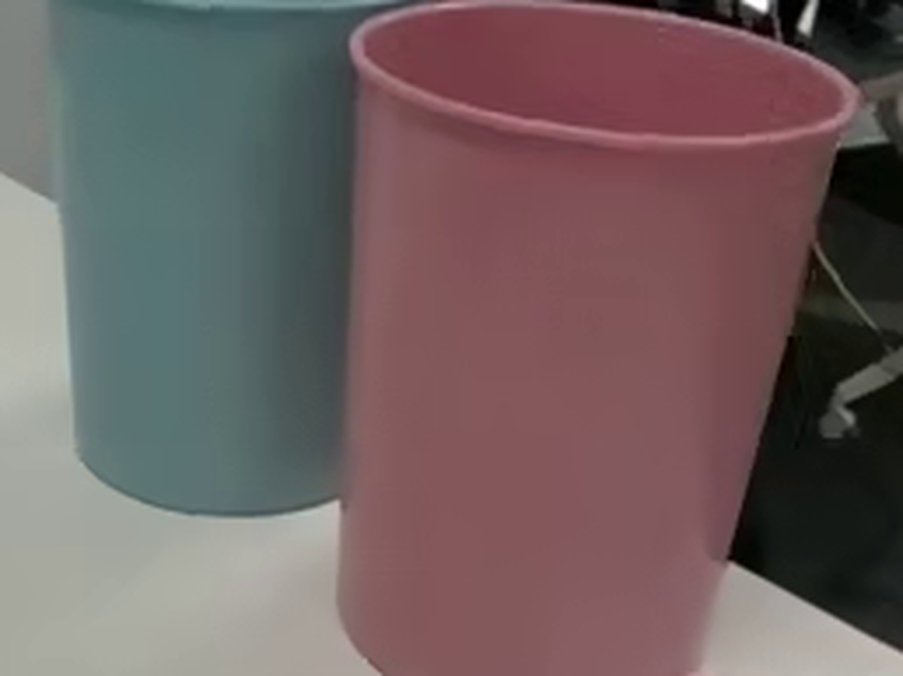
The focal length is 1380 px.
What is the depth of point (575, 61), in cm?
52.2
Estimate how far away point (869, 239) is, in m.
3.178
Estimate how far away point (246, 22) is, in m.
0.487
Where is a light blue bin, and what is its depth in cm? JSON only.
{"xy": [201, 117], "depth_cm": 50.7}
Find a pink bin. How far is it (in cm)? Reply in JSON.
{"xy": [572, 295], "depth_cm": 40.8}
